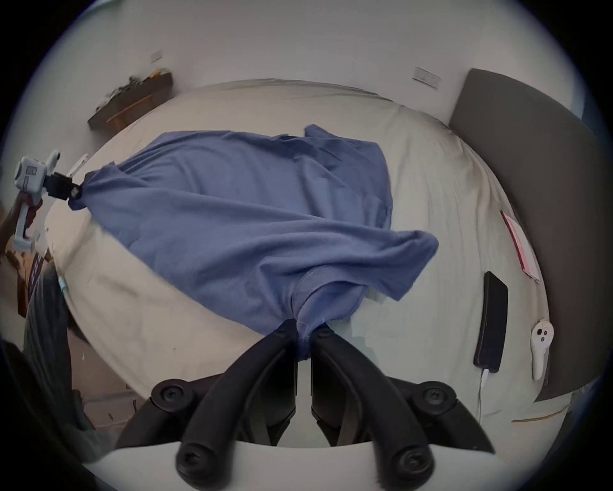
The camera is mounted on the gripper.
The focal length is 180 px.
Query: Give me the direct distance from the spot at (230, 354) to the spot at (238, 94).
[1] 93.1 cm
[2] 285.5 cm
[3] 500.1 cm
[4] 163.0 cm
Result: 1
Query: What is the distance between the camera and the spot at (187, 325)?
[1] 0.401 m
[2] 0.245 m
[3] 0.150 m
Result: 3
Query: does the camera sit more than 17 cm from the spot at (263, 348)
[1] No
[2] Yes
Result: 1
